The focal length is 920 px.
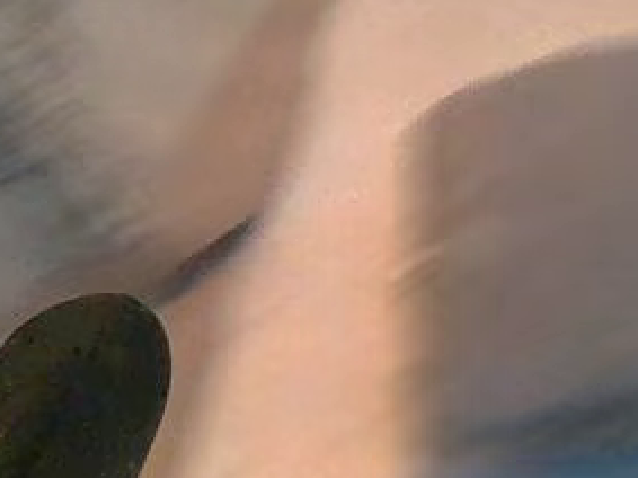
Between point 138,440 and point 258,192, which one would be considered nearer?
point 138,440

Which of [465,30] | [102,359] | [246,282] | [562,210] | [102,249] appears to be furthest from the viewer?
[465,30]

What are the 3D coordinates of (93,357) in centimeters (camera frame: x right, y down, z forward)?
(-2.0, 1.1, 8.3)

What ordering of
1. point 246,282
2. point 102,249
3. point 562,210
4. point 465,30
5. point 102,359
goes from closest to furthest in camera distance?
1. point 102,359
2. point 562,210
3. point 102,249
4. point 246,282
5. point 465,30

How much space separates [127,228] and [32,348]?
37.4 cm

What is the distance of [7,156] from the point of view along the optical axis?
0.39 meters

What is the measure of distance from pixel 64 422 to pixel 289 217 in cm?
52.8

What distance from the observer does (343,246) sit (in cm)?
56.6

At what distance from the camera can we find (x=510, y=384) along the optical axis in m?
0.32

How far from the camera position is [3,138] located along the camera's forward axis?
39.3 cm

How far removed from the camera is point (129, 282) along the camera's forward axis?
457 mm

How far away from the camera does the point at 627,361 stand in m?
0.32

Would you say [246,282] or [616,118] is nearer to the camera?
[616,118]

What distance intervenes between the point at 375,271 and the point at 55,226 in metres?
0.20

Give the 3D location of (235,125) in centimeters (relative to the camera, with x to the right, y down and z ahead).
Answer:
(-5.2, -7.2, 59.4)

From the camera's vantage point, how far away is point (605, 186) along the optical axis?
1.194 ft

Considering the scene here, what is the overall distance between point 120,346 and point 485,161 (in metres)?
0.33

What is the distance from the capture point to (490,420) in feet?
1.05

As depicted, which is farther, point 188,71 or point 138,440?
point 188,71

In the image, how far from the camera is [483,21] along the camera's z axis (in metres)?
0.88

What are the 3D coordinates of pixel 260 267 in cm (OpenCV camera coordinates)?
(-3.4, 1.8, 55.6)

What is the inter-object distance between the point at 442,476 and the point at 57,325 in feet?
1.07

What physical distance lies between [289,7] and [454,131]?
1.260 ft
